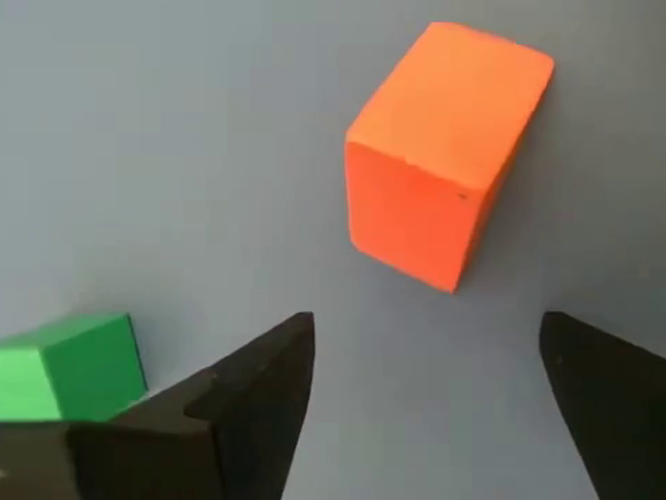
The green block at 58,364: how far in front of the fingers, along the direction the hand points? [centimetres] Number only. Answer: 1.9
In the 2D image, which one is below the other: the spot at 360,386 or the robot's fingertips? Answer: The spot at 360,386
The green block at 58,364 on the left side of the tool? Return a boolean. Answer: True
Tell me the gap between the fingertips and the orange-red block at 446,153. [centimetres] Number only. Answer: 4.5
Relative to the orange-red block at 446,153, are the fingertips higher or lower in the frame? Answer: Lower
